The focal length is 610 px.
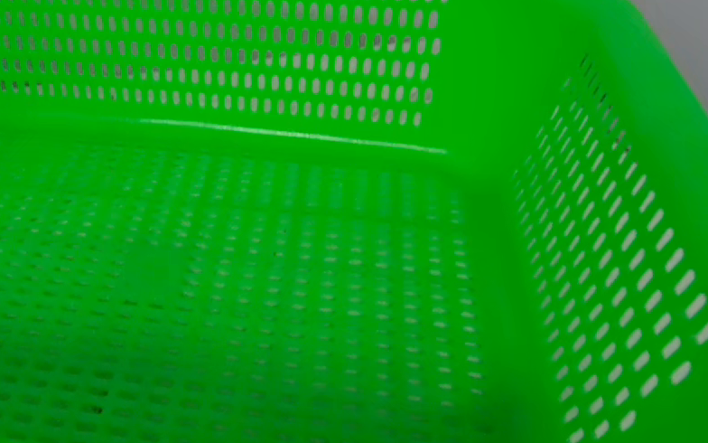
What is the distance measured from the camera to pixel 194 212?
10.87 inches

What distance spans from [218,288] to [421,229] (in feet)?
0.31

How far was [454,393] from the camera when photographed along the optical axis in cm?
23.2

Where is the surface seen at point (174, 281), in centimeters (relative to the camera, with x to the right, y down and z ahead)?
(-7.7, 2.4, 25.0)

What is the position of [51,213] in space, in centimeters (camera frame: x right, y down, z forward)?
(-14.3, -0.3, 26.7)

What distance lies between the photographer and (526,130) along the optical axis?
27.7 centimetres

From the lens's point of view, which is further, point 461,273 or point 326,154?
point 326,154

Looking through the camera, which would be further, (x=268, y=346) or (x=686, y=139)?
(x=268, y=346)

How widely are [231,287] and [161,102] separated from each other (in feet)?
0.34

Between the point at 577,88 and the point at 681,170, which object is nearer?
the point at 681,170

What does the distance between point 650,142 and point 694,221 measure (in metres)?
0.03

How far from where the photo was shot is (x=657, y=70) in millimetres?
215

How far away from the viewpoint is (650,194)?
7.57 inches

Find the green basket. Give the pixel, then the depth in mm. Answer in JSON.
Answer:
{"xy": [210, 39], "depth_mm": 273}

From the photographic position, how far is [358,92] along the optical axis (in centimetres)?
29.2

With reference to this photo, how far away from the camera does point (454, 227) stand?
11.20 inches

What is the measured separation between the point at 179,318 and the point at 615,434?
153 mm

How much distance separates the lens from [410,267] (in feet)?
0.88
